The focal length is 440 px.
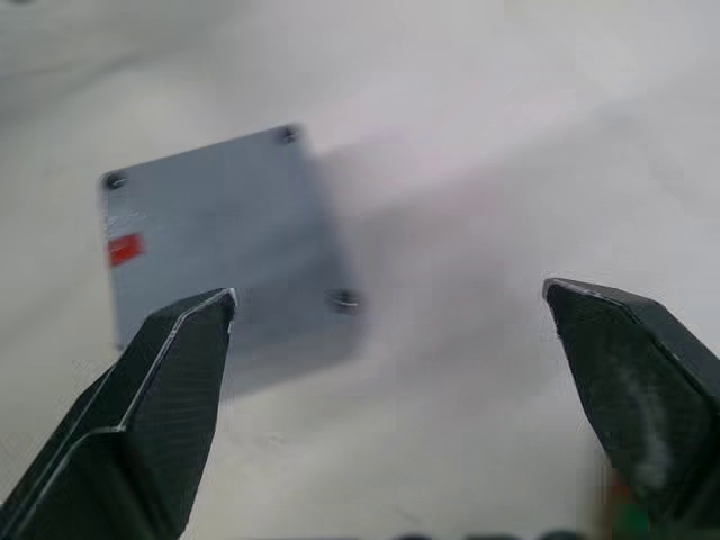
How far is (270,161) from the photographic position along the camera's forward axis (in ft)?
0.513

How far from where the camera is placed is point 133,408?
59 mm

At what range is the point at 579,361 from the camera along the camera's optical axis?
87mm

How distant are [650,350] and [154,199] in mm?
146

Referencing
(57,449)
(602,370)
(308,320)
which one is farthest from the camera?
(308,320)

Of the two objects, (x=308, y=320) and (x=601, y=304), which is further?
(x=308, y=320)

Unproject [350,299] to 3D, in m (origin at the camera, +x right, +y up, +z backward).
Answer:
(-0.004, -0.011, -0.134)

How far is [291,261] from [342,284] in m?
0.018

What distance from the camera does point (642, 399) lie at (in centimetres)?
6.8

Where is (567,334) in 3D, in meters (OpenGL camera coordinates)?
(0.043, -0.015, -0.093)

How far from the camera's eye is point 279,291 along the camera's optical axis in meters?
0.134

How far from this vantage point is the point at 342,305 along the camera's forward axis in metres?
0.133

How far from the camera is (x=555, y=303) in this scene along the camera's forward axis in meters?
0.098

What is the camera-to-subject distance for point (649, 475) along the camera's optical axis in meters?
0.066

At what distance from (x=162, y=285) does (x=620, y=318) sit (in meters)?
0.122

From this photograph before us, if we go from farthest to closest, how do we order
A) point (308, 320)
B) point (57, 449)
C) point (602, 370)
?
1. point (308, 320)
2. point (602, 370)
3. point (57, 449)

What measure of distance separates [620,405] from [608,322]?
0.014 m

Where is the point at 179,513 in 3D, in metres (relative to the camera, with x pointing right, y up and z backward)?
(-0.029, -0.039, -0.067)

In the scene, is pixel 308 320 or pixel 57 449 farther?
pixel 308 320

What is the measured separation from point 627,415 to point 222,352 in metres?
0.077

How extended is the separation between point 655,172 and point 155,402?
0.223 m

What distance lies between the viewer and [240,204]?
5.83 inches

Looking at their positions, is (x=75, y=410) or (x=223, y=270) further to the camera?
(x=223, y=270)
